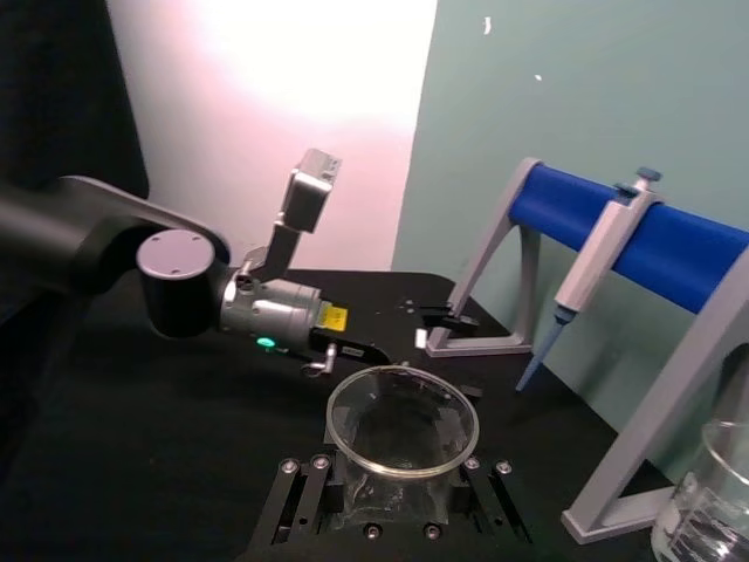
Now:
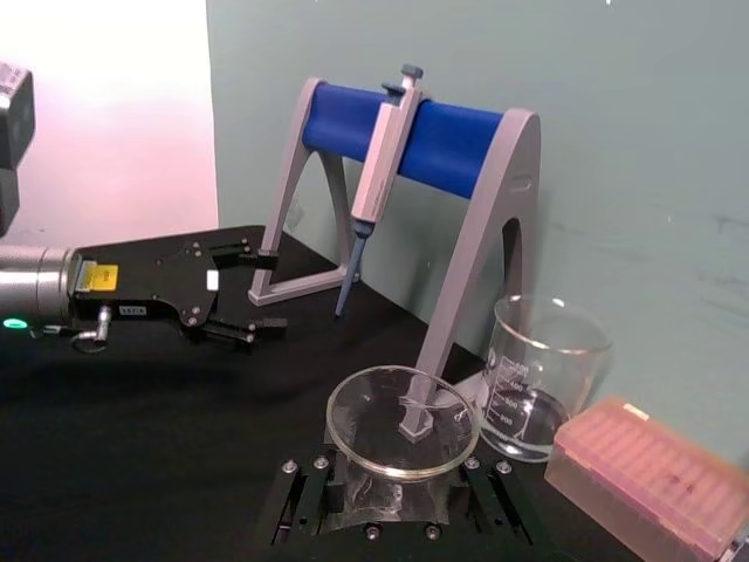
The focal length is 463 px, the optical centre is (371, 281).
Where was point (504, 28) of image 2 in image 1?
out of view
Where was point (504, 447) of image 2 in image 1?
out of view
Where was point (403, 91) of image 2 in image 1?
[636, 193]
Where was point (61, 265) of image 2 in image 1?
[309, 303]
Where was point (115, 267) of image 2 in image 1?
[344, 310]
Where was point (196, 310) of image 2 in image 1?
[405, 364]
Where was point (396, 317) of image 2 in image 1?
[567, 401]
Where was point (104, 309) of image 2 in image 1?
[332, 346]
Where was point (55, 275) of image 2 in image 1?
[304, 312]
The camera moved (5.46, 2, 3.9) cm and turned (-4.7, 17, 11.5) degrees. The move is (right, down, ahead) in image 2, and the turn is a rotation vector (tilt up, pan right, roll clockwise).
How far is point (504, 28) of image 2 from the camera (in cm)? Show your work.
Same point in image 1: out of view, so can't triangulate
Depth ≈ 42.5 cm
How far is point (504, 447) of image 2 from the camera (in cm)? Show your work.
Same point in image 1: out of view, so can't triangulate
Depth ≈ 39.1 cm
